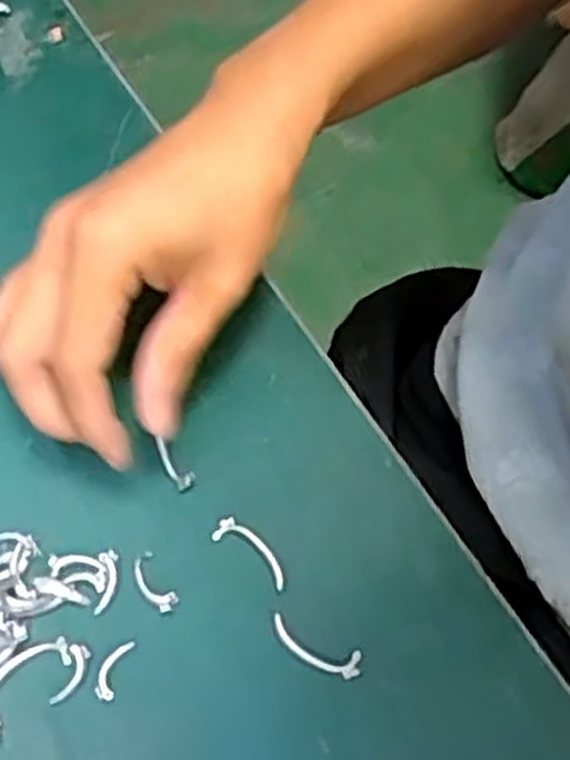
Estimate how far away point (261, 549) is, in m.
0.306
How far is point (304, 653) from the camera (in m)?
0.292
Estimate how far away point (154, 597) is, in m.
0.302
